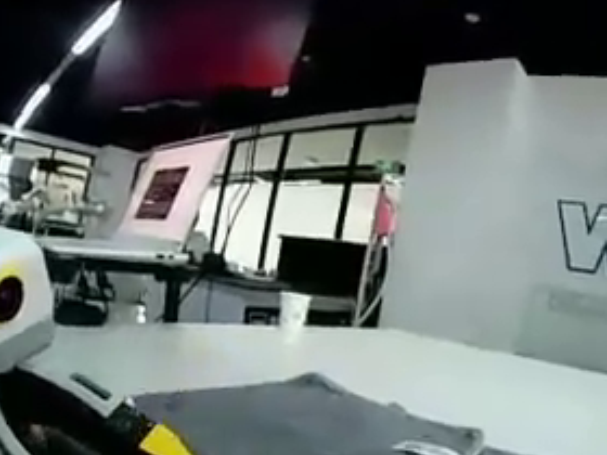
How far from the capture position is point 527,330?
1876 millimetres

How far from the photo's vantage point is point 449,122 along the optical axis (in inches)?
118.13

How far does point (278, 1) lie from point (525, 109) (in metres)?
2.553

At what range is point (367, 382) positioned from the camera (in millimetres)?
585

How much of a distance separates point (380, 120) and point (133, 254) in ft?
12.476

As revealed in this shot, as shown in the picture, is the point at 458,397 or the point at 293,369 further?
the point at 293,369

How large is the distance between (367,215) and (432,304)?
149.3cm

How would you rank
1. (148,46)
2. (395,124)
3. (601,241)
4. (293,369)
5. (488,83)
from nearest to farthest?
1. (293,369)
2. (148,46)
3. (601,241)
4. (488,83)
5. (395,124)

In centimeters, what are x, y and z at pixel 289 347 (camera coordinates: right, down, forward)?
(-2.9, 21.0, 79.5)

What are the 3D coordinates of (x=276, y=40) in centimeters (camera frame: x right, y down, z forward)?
(-6.9, -33.9, 78.7)

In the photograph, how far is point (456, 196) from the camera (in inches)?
112.32

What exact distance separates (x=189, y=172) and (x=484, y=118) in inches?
97.27

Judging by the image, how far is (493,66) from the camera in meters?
2.872

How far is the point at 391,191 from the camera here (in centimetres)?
328.4

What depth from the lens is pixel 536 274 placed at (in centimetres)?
261.0

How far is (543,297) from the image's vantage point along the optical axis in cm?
187.4

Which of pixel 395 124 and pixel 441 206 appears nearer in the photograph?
pixel 441 206

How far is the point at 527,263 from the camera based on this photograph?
2.657 meters

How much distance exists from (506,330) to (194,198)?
7.489 ft

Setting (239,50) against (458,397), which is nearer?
(458,397)

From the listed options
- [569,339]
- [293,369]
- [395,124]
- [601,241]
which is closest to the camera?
[293,369]

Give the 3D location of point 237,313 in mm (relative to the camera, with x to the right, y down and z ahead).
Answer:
(-374, 451, 2473)

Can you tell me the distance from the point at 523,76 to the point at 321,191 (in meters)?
2.308
